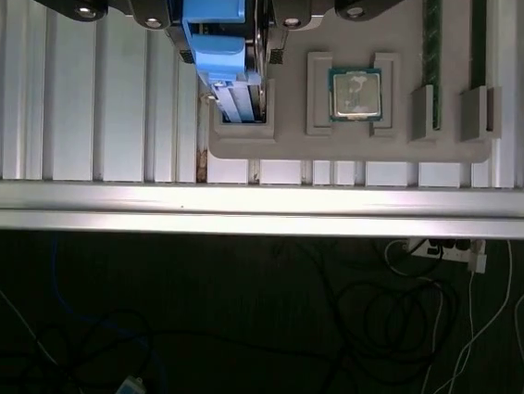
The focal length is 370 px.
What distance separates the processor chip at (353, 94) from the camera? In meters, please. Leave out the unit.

0.255

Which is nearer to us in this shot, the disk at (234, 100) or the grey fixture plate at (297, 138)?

disk

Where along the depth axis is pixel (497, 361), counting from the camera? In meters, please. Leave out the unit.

1.127

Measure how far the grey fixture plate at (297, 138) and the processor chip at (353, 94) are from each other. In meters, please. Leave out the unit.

0.049

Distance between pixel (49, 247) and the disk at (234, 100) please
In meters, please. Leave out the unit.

1.162

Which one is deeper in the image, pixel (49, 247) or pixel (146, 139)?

pixel (49, 247)

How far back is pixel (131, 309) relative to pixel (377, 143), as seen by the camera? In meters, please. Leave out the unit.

0.852

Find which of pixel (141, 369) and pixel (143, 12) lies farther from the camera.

pixel (141, 369)

